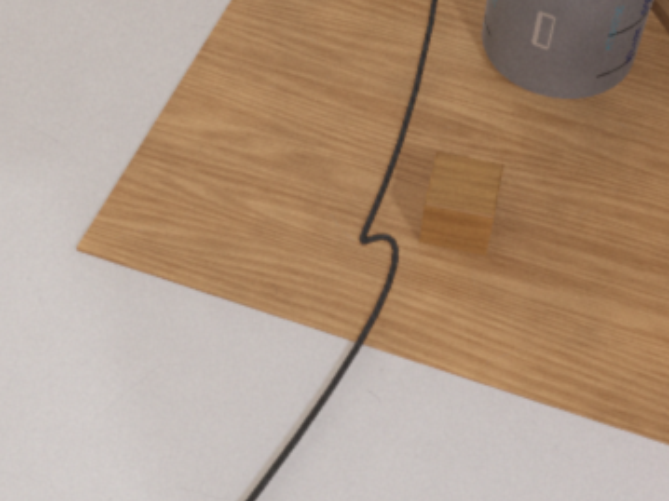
between the spot at [19, 30] and the cube at [461, 203] which is further from camera
Answer in a sentence.

Between the spot at [19, 30] and the cube at [461, 203], the greater distance from the camera belongs to the spot at [19, 30].

Give me the range from the camera to the spot at [502, 23]. (Unit: inches) No need to be exact. Answer in a sentence.

The spot at [502, 23] is at a depth of 22 inches.

What's the spatial distance between the cube at [461, 203] and the spot at [315, 354]? (Unit: inches) No need to be exact. Answer in a sentence.

As the crow flies, the cube at [461, 203] to the spot at [315, 354] is 3 inches.

Depth reading at the spot at [338, 144]? (Unit: inches) No need to be exact. Answer in a sentence.

Measured from the camera, the spot at [338, 144] is 22 inches away.

Range to the spot at [582, 94]? (Unit: inches) No need to be exact. Answer in a sentence.

The spot at [582, 94] has a depth from the camera of 23 inches.

What is the depth value of the spot at [315, 354]? (Unit: inches) No need to be exact. Answer in a sentence.

The camera sees the spot at [315, 354] at a depth of 20 inches.

Estimate how far from the lens the spot at [168, 215] is. (Unit: inches) No need to be exact. Answer in a sentence.

In this image, the depth of the spot at [168, 215] is roughly 21 inches.

